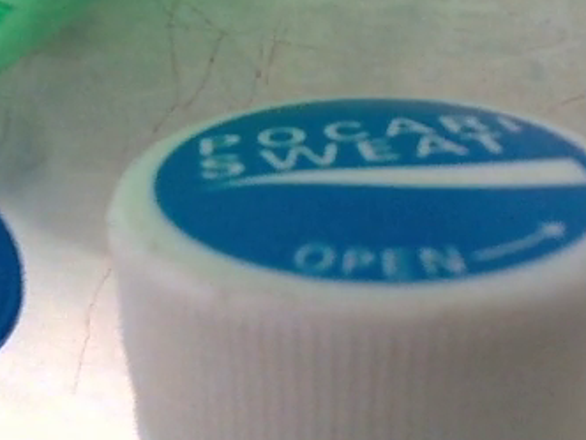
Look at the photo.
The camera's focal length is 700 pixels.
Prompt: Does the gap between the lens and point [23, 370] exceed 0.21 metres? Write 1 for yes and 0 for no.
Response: 0

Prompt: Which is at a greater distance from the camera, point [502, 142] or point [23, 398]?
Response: point [23, 398]

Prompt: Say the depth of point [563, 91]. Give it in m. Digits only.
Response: 0.084

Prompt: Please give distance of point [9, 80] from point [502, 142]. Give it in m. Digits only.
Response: 0.079

